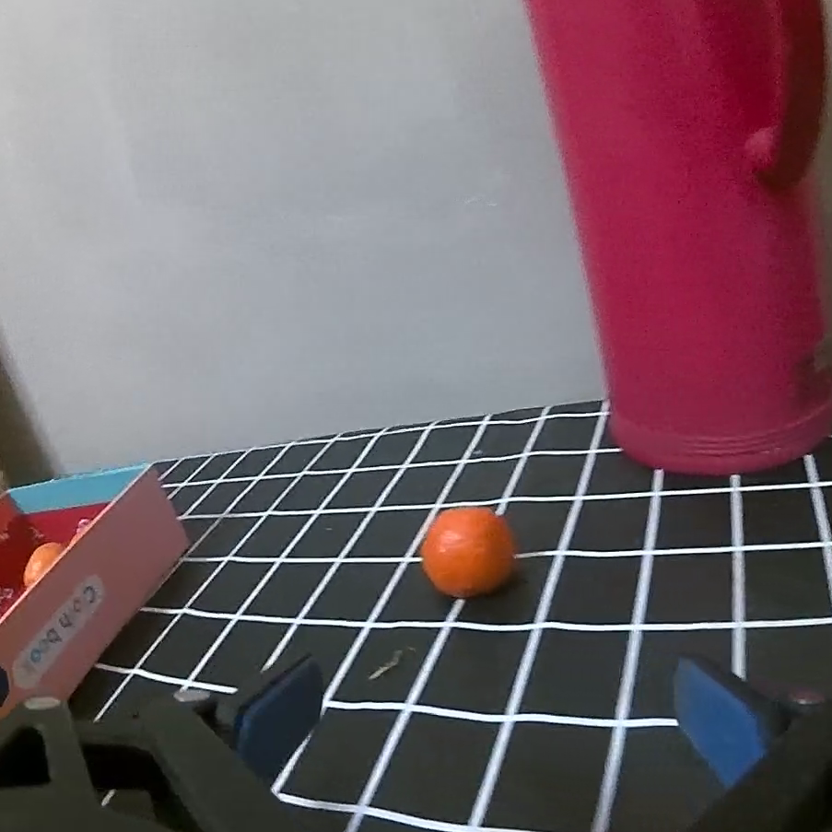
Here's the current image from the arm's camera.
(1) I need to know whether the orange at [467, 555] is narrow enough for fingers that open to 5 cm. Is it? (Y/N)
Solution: Y.
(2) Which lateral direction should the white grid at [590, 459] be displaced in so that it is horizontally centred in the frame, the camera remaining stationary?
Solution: Left.
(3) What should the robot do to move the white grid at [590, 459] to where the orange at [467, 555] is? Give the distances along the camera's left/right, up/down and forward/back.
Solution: Left 6.3 cm, then down 4.5 cm, then back 9.4 cm.
